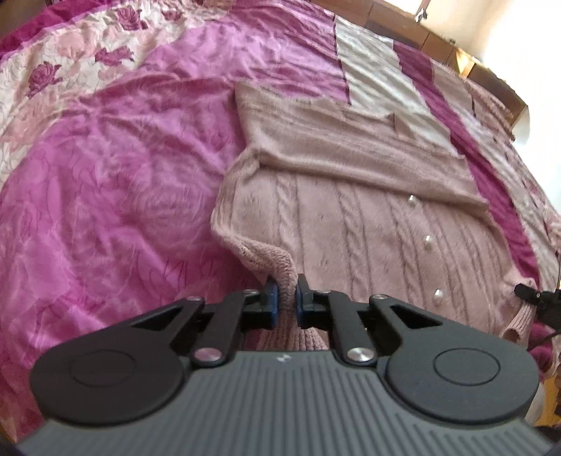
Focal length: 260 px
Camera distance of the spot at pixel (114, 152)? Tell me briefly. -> 9.2 inches from the camera.
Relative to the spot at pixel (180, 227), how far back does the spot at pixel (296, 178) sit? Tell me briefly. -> Roughly 3.1 inches.
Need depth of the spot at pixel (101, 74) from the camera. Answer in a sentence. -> The depth is 12.5 inches.
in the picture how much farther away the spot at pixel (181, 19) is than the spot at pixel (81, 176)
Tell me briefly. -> Roughly 15.6 inches.
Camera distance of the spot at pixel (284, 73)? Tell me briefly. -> 19.0 inches or so.
